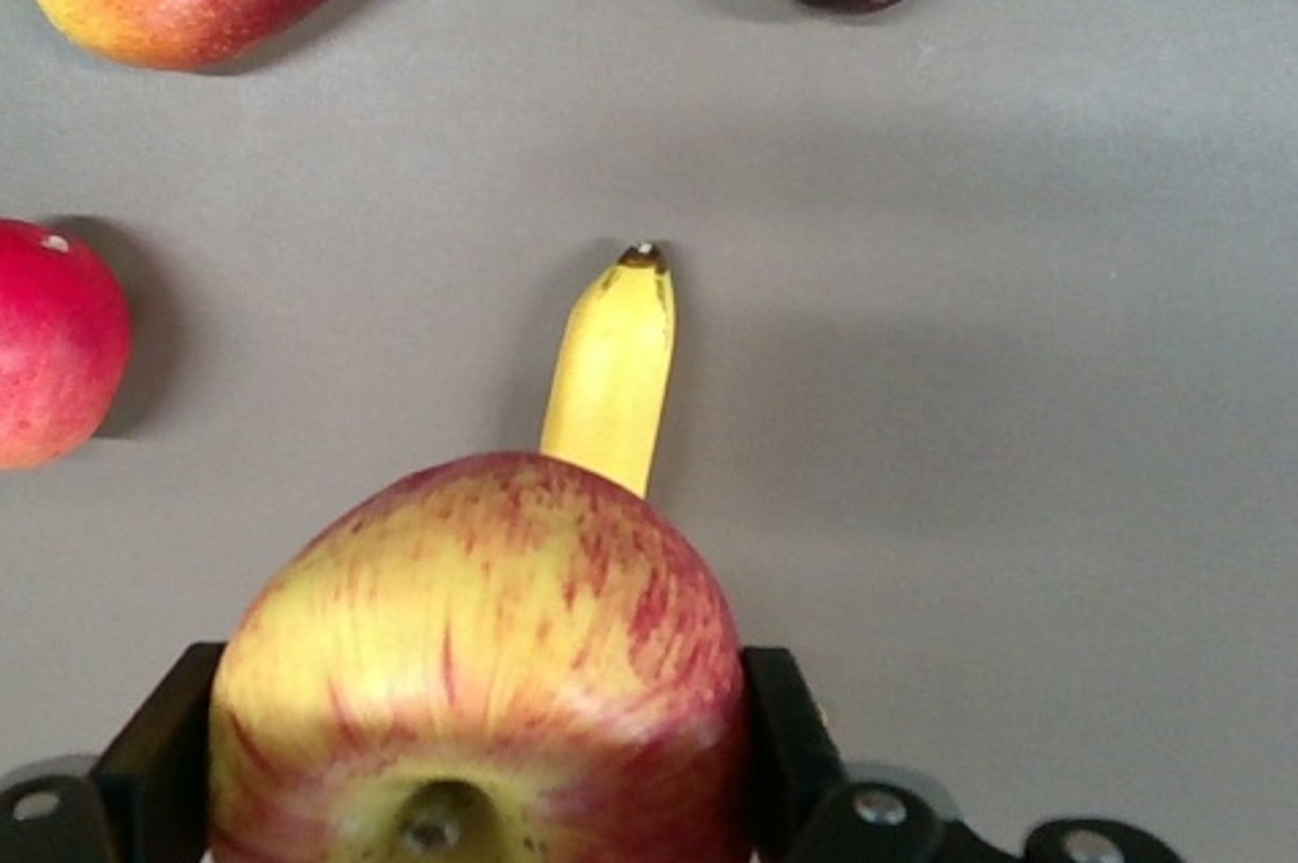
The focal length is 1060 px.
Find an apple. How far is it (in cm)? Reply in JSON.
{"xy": [476, 709], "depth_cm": 11.5}
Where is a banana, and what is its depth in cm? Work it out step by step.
Pixel: (615, 356)
Edges: (560, 351), (669, 374)
Size in the image = sqrt((669 - 560)^2 + (374 - 351)^2) = 111 px
True size ≈ 3.5 cm
Depth = focal length * true size / size in the image = 1060 * 3.5 / 111 = 33.4 cm
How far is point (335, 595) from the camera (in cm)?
12.3
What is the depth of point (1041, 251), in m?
0.355
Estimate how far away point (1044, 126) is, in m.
0.347
